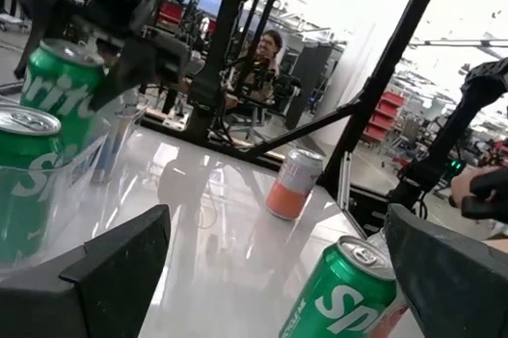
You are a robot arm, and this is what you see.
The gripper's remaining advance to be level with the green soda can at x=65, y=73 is 190 mm.
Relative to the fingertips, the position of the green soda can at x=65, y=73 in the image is higher.
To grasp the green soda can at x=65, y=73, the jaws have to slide left.
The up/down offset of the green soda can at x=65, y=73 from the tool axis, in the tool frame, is 40 mm up.
